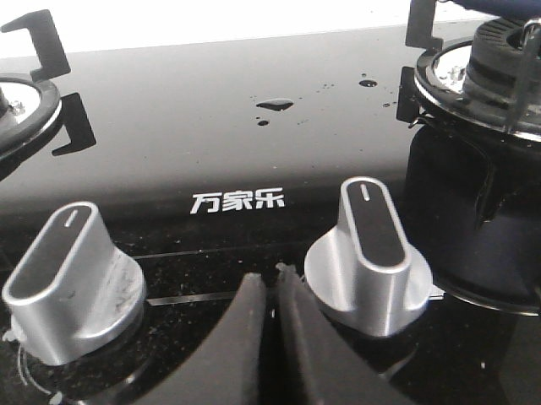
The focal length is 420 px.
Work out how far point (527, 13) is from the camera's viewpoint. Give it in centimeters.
approximately 21.7 centimeters
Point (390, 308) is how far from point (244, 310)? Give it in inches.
approximately 2.2 inches
